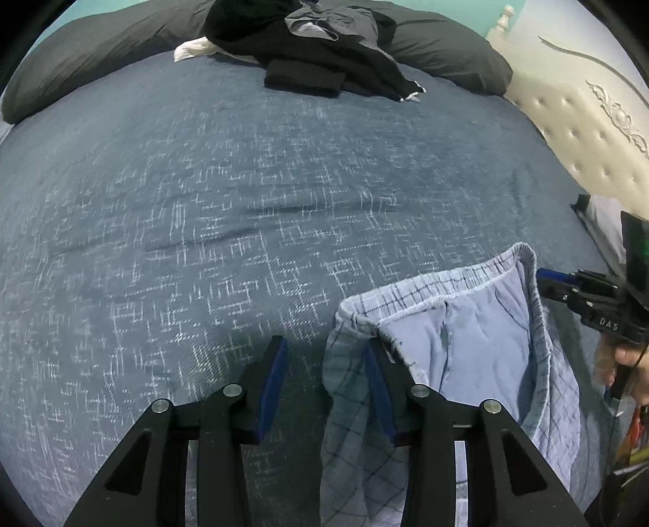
I'd like the distance from the camera to the spot at pixel (359,124).
1. 14.1 centimeters 2. 7.4 centimeters 3. 51.4 centimeters 4. 26.9 centimeters
=> 4
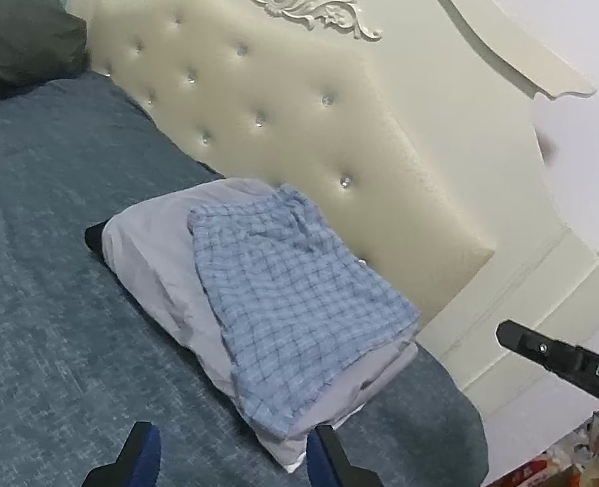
I'd like the distance from the camera to the spot at pixel (431,438).
1. 50.0 centimeters 2. 27.4 centimeters 3. 91.0 centimeters
=> 1
